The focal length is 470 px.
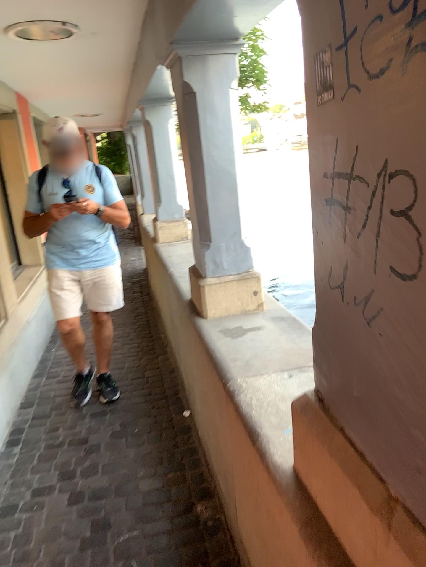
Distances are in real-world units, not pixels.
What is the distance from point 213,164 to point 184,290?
2.91 feet

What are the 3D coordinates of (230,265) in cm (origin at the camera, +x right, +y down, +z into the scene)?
(7, -7, 208)

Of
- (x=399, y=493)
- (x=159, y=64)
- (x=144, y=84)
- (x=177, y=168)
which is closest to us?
(x=399, y=493)

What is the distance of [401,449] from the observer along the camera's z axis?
668mm

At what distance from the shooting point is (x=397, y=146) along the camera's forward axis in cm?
56

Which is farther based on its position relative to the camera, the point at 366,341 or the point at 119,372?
the point at 119,372

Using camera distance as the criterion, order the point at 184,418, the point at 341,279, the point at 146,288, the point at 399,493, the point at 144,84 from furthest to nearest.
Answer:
the point at 146,288
the point at 144,84
the point at 184,418
the point at 341,279
the point at 399,493

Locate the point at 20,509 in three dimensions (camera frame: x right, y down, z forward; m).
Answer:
(-0.83, 0.97, 2.03)

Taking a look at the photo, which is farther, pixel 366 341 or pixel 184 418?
pixel 184 418

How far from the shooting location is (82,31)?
2.62 metres

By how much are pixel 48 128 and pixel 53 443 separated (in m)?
1.65

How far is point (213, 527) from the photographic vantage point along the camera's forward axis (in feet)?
6.06

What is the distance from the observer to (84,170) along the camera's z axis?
263cm

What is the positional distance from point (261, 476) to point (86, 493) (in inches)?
48.0

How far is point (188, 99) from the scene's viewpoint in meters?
1.90

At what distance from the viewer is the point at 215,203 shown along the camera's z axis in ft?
6.57

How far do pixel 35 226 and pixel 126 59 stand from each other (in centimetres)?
143

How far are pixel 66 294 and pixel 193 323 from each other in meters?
0.92

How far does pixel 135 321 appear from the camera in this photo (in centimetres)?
416

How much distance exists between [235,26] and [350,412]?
4.48 feet

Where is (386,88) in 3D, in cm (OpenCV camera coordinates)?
(20, -23, 56)

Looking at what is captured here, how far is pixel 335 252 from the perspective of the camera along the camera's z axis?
800 millimetres

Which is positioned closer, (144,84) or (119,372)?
(119,372)
